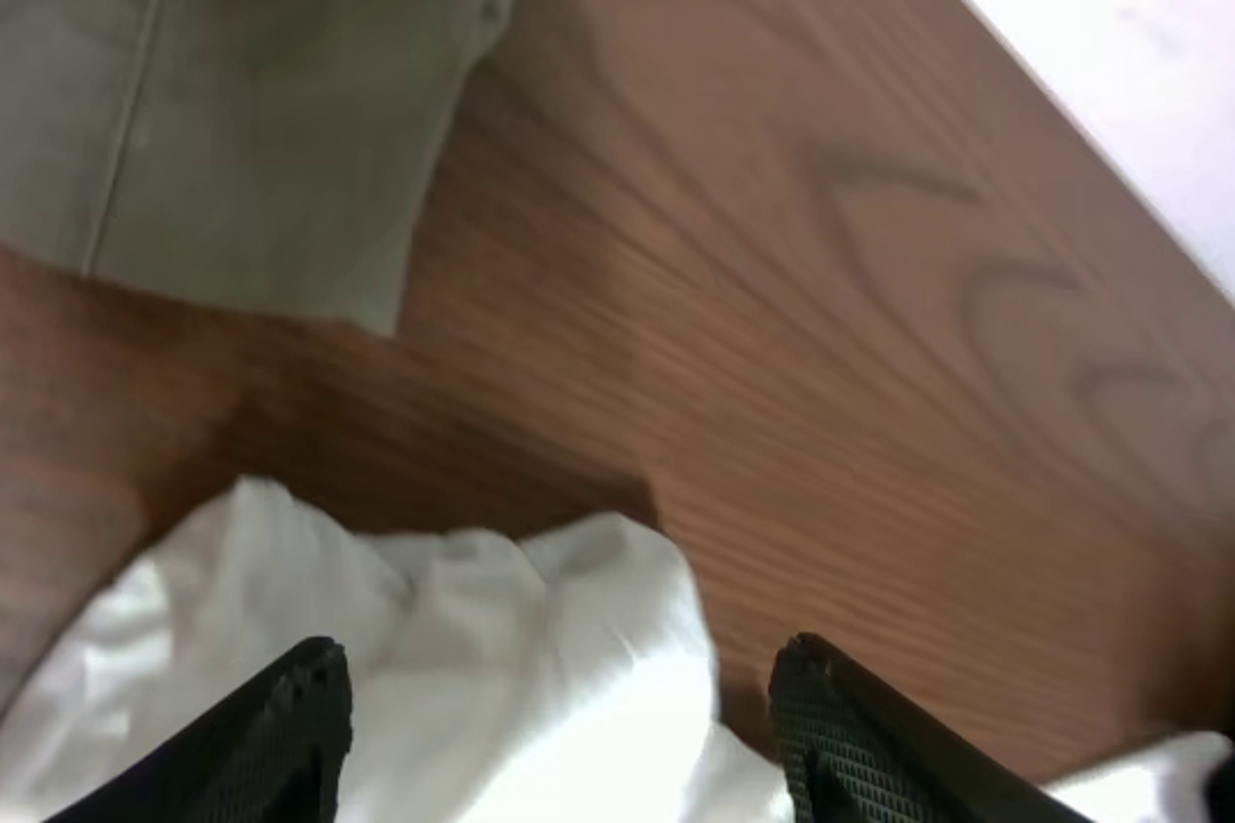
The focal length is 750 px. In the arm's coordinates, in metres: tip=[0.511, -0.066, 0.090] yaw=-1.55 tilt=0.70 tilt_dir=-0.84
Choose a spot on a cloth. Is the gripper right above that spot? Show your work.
Cloth: at (182, 141)
Going straight down, the gripper lands at: (354, 552)
Gap right in the image ~ -0.036 m
Gap up in the image ~ 0.080 m
Image right, in the arm's axes = (cos(yaw), sin(yaw)) = (cos(-1.55), sin(-1.55)) = (0.021, -1.000)
Image up, in the arm's axes = (-sin(yaw), cos(yaw)) = (1.000, 0.021)
Move = gap right * image right + gap up * image up = -0.036 * (0.021, -1.000) + 0.080 * (1.000, 0.021) = (0.079, 0.038) m
Target = tip + move = (0.511, -0.066) + (0.079, 0.038) = (0.590, -0.028) m
Length of the move = sqrt(0.079**2 + 0.038**2) = 0.088 m
Lined up (within 0.02 m)? 0.088 >= 0.02, so no
